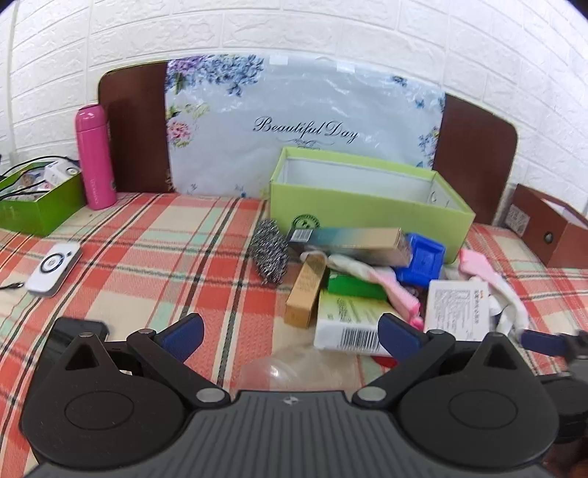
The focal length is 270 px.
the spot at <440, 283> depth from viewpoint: 25.6 centimeters.
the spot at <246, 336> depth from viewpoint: 24.6 centimeters.
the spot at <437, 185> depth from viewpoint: 42.6 centimeters.
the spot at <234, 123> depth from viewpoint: 41.5 centimeters.
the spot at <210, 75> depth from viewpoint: 36.7 centimeters.
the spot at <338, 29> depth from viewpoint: 33.8 centimeters.
